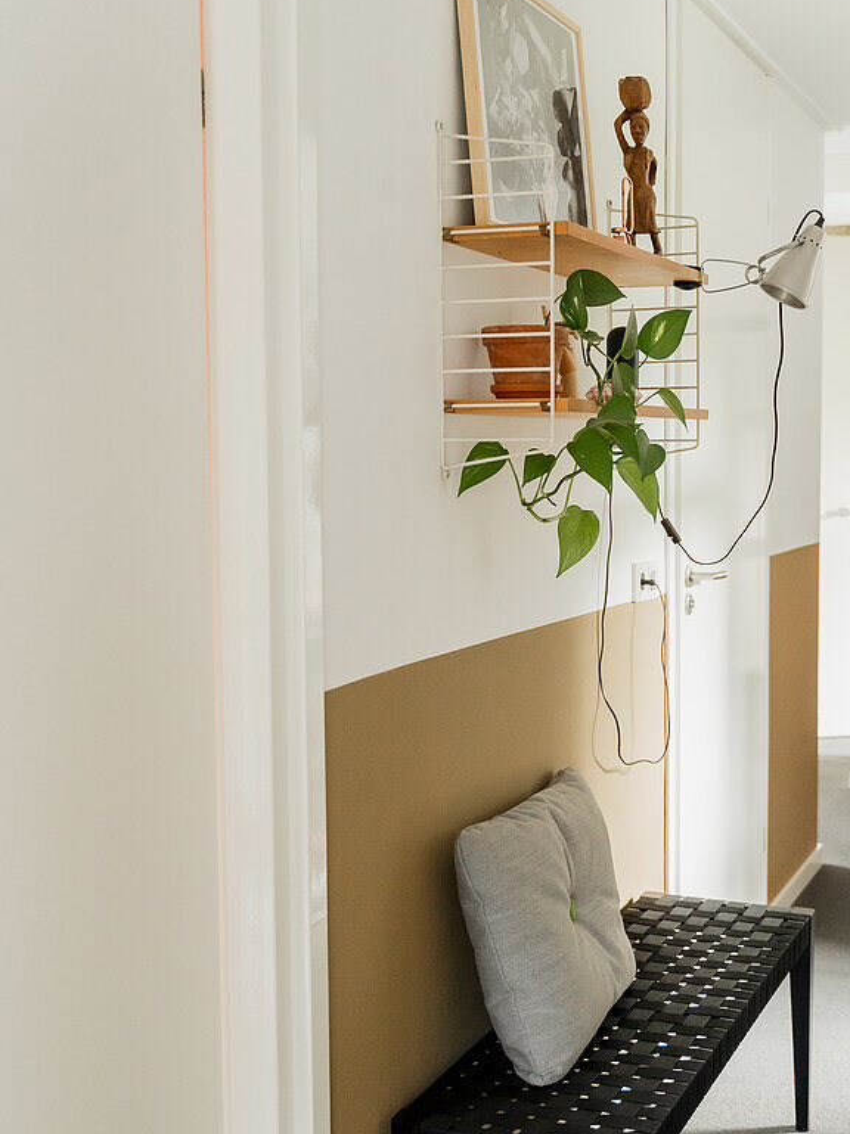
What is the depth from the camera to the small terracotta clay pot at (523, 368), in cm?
232.0
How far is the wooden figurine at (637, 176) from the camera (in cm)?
268.9
